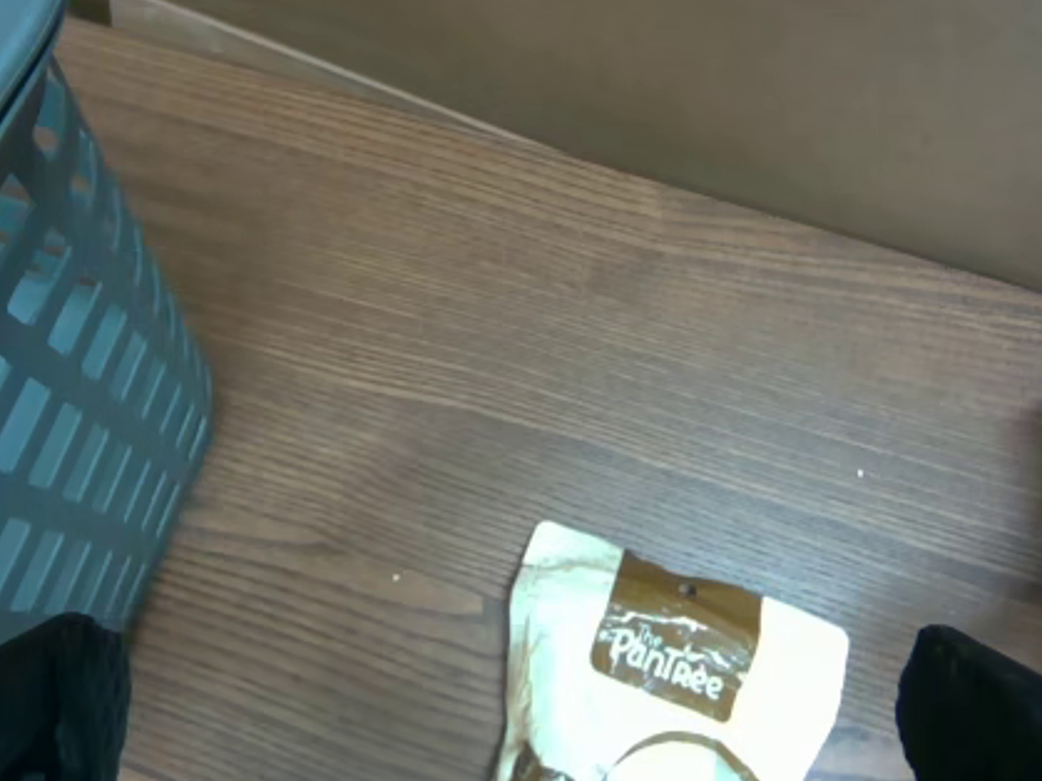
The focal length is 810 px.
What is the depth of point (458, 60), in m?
0.47
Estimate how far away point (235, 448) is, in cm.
41.2
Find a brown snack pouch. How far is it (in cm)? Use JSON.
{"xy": [677, 675], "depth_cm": 35.6}
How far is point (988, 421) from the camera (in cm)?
42.3
